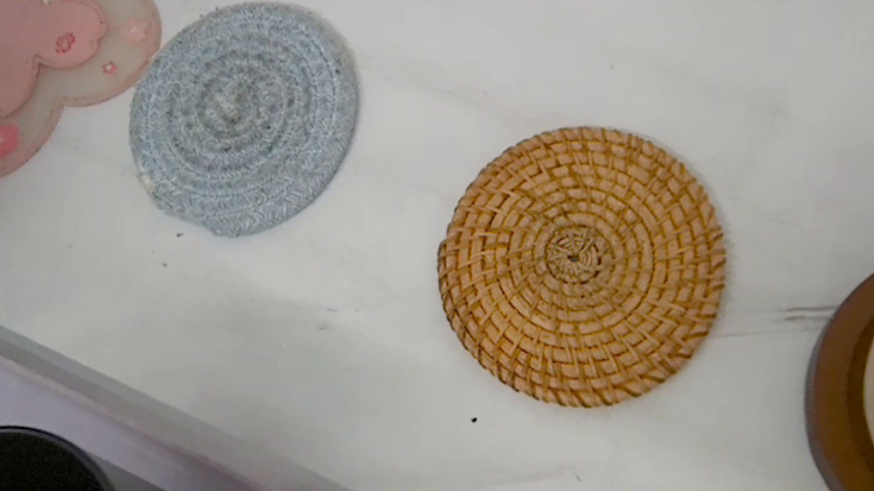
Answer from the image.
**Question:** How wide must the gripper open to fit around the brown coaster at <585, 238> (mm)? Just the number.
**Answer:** 106

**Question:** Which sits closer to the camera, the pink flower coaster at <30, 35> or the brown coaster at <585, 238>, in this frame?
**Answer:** brown coaster

